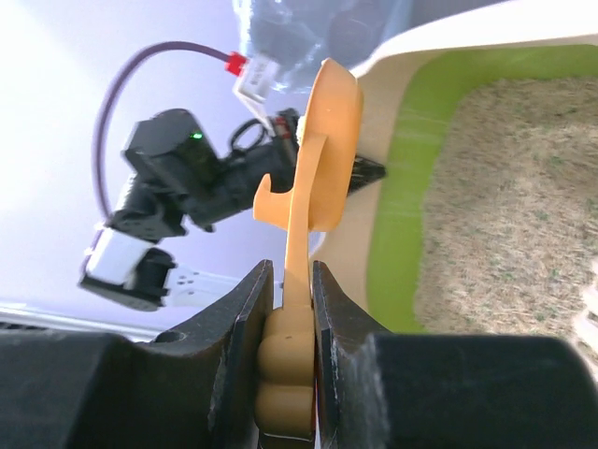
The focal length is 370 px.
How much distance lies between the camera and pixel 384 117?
36.9cm

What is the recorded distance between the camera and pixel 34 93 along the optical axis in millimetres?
802

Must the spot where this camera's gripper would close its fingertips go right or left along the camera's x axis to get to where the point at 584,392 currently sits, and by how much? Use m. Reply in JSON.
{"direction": "right", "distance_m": 0.029}

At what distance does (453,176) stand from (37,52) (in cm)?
89.6

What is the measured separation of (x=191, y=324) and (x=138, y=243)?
409 mm

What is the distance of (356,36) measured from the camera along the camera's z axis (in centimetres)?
37.5

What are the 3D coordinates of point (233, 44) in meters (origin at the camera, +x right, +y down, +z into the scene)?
(-0.166, -0.403, 0.824)

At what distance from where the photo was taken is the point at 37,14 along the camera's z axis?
770 millimetres

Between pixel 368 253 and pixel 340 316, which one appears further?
pixel 368 253

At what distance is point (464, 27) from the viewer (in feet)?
0.655

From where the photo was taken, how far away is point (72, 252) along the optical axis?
2.917 ft

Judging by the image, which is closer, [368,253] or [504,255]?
[504,255]

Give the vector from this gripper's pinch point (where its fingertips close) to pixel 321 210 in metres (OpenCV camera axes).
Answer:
(0.013, -0.025, 0.044)

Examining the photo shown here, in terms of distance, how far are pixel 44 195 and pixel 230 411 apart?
992 mm

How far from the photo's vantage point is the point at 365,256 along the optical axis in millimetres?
423

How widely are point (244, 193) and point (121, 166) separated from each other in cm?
63.1

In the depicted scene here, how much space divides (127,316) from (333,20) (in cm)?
87.6

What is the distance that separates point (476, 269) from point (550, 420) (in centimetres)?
33.7

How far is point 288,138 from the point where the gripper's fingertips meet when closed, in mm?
219

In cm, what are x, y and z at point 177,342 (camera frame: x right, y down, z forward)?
(-2.4, 2.2, 6.8)

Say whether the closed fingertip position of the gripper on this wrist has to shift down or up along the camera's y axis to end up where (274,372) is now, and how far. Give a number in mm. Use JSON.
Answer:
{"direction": "down", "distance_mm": 21}

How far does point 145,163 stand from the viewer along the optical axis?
0.323 meters

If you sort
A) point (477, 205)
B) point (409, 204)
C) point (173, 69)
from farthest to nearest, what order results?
point (173, 69)
point (409, 204)
point (477, 205)

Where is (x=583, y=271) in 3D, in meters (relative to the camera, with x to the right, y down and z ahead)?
(0.179, 0.031, 0.234)

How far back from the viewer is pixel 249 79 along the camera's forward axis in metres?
0.321

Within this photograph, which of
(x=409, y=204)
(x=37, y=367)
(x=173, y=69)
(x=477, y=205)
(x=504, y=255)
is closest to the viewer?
(x=37, y=367)

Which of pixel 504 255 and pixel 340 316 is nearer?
pixel 340 316
